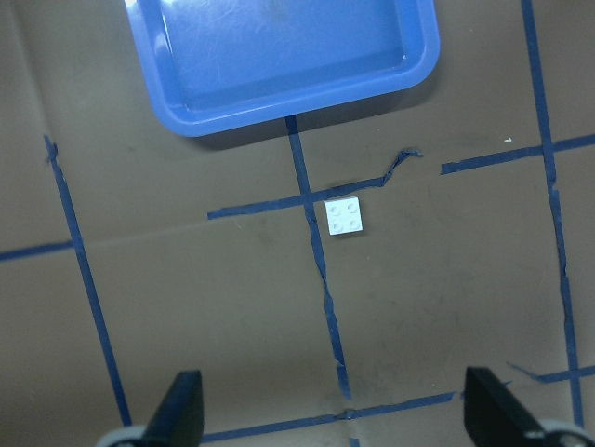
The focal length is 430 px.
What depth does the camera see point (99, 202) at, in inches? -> It's 17.3 inches away.
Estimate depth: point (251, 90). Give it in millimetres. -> Around 419 millimetres.
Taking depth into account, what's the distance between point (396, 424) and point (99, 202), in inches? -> Roughly 15.3 inches.
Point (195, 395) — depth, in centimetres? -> Looks like 13.6 centimetres.
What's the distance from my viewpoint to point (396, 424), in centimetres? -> The depth is 46.4 centimetres.
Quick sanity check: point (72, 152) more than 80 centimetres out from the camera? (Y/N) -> N
